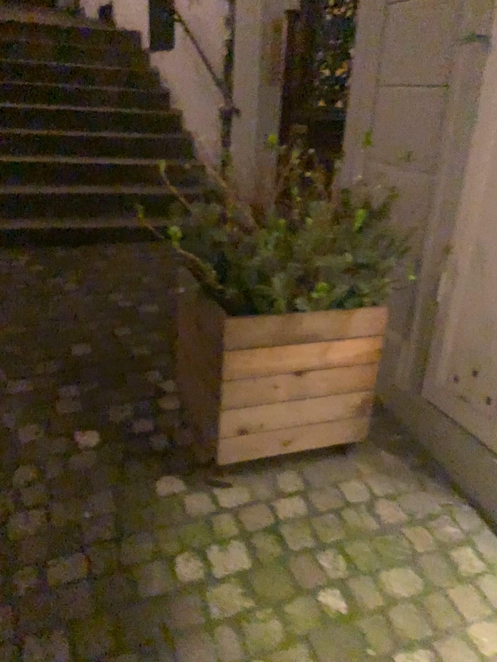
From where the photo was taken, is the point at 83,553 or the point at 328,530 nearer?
the point at 83,553

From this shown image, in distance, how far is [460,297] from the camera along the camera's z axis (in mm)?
1733

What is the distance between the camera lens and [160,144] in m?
4.51

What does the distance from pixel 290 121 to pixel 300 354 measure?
1.86 m

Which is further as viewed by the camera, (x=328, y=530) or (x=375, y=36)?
(x=375, y=36)

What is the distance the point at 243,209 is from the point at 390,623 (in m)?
1.17

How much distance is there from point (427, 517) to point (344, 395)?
16.7 inches

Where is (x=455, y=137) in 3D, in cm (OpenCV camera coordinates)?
(63, -56, 168)

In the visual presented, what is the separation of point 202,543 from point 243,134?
2.44m

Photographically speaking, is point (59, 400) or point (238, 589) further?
point (59, 400)

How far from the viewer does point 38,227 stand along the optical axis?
368cm

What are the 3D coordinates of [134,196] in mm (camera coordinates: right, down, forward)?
(-814, -918, 4012)

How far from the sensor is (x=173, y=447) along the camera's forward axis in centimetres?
187

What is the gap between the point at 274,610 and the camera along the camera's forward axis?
135 centimetres

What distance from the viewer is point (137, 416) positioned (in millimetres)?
1999

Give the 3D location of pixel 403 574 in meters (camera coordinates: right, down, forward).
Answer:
(0.41, 0.66, 1.46)

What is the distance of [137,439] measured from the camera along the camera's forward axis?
1893mm

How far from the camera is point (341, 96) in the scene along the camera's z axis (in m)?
2.62

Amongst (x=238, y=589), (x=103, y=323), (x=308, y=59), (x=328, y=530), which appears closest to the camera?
(x=238, y=589)

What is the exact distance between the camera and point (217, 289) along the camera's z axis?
1.73m

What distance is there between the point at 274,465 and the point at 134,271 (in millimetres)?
1780

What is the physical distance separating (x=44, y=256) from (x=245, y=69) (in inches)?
65.3

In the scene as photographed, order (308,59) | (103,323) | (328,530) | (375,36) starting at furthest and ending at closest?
1. (308,59)
2. (103,323)
3. (375,36)
4. (328,530)
